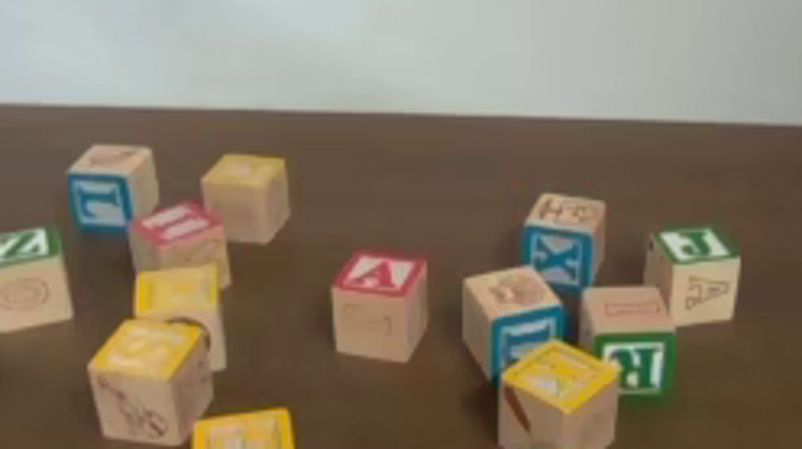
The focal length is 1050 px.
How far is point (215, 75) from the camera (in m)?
0.642
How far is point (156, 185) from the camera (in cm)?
52.0
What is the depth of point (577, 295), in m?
0.453
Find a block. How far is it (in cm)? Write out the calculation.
Location: (386, 298)
Edges: (378, 253), (378, 360)
Size in the image = 360 - 253 = 107 px
Physical size ≈ 4.3 cm
Depth = focal length * physical size / size in the image = 1050 * 4.3 / 107 = 42.2 cm
